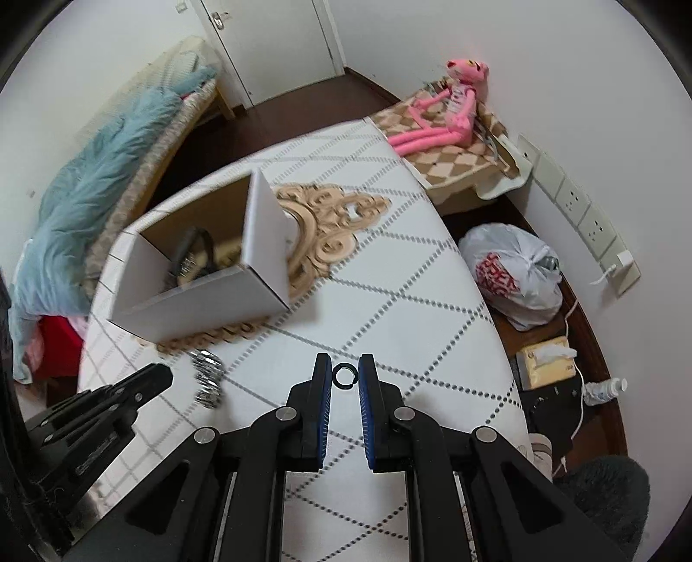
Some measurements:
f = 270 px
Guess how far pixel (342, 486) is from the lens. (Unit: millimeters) 148 mm.
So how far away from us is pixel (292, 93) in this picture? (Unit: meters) Roughly 1.763 m.
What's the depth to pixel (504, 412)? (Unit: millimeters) Its depth is about 145 mm.
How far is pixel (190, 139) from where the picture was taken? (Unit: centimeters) The camera is 183.2 cm from pixel (190, 139).
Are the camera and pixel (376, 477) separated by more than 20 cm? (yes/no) No.
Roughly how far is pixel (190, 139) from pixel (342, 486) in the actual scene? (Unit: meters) I'd say 2.674 m.
